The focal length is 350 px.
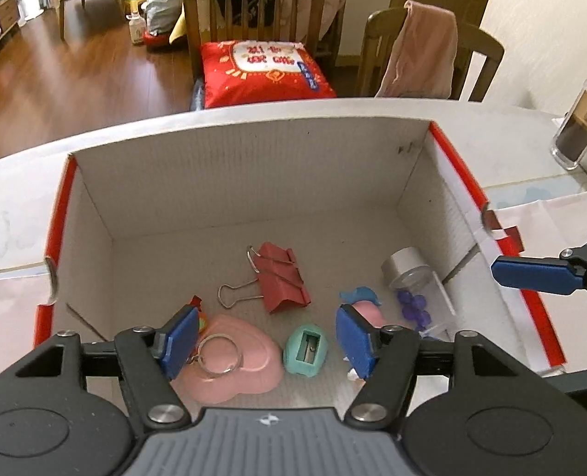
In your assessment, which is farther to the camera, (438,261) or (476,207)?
(438,261)

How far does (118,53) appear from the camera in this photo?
77.42 inches

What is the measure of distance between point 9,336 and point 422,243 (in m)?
0.374

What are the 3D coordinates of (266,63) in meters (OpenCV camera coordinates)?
(-0.068, -0.468, 0.843)

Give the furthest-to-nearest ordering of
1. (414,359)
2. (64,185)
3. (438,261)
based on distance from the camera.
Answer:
(438,261), (64,185), (414,359)

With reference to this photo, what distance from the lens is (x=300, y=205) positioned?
0.981 ft

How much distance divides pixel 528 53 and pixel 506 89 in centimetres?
15.2

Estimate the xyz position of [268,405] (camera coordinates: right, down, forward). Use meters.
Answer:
(-0.016, 0.117, 0.221)

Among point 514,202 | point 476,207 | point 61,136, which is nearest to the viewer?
point 476,207

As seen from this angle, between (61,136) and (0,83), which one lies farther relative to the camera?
(0,83)

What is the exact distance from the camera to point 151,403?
6.3cm

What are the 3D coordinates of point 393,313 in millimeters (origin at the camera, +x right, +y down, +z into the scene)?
(82, 61, 270)

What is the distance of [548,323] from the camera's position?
0.159 m

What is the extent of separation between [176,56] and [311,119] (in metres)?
2.180

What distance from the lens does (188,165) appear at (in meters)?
0.236

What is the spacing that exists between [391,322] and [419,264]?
52 millimetres

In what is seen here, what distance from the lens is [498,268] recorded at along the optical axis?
0.563 ft

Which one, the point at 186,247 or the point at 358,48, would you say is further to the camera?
the point at 358,48

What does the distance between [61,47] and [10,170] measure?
2787 millimetres

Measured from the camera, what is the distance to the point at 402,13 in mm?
696

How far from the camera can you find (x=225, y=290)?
0.875 feet

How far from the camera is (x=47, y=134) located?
144.1 cm

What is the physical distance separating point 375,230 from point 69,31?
11.489 ft
